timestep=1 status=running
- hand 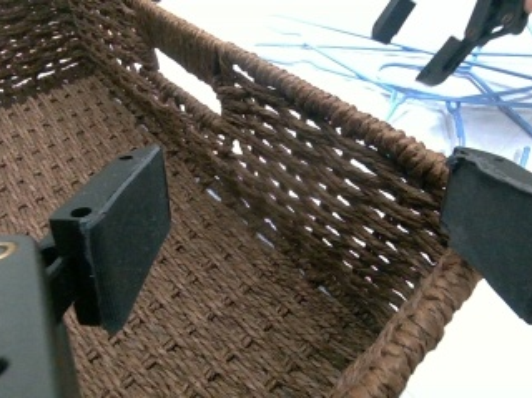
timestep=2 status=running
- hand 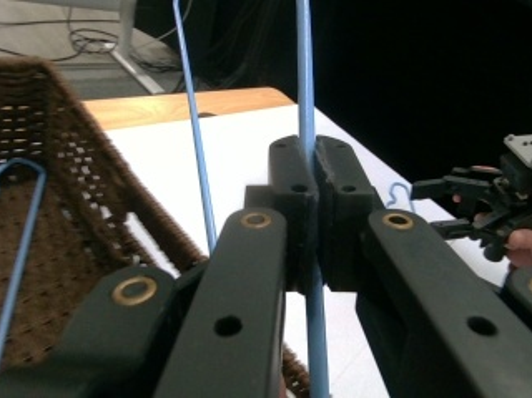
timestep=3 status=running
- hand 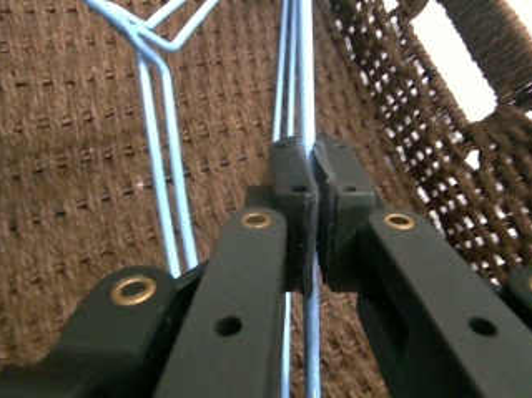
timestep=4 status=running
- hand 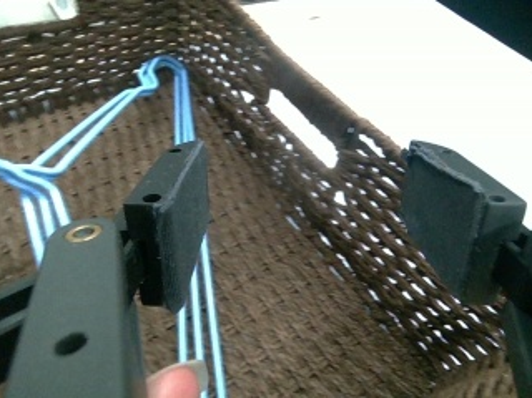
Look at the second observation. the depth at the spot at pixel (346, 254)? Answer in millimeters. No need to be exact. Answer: Relative to the camera, the spot at pixel (346, 254) sits at a depth of 89 millimetres.
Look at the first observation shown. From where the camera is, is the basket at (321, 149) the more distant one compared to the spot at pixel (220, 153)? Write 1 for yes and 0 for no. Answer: 0
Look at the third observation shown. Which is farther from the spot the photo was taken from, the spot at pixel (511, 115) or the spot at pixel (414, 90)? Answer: Between the spot at pixel (511, 115) and the spot at pixel (414, 90), the more distant from the lens is the spot at pixel (414, 90).
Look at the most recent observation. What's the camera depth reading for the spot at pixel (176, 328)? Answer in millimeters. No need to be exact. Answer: The camera is separated from the spot at pixel (176, 328) by 227 millimetres.
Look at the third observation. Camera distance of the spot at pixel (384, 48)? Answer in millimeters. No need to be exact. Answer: The depth of the spot at pixel (384, 48) is 238 millimetres.
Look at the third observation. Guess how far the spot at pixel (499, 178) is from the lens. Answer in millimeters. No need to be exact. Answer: The spot at pixel (499, 178) lies at roughly 196 millimetres from the camera.
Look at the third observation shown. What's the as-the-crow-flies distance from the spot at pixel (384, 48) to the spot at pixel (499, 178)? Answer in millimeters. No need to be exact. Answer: The distance from the spot at pixel (384, 48) to the spot at pixel (499, 178) is 111 millimetres.
